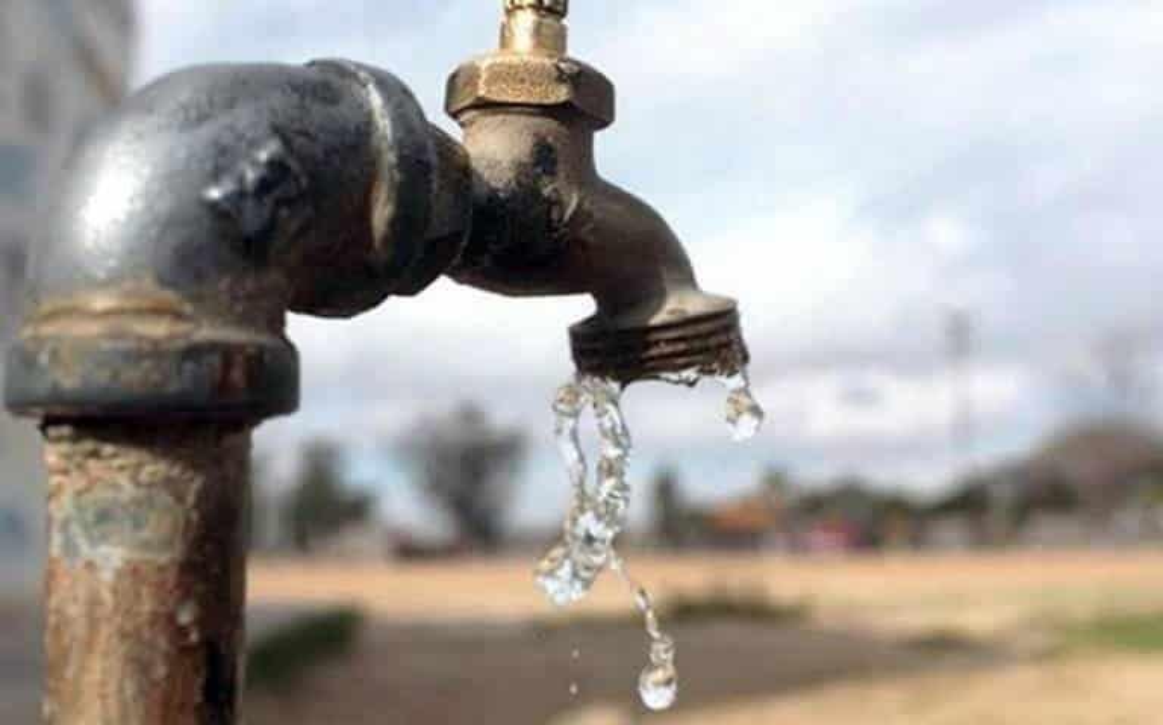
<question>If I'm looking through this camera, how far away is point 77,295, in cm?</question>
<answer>32</answer>
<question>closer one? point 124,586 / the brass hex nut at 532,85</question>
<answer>point 124,586</answer>
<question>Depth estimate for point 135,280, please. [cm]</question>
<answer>32</answer>
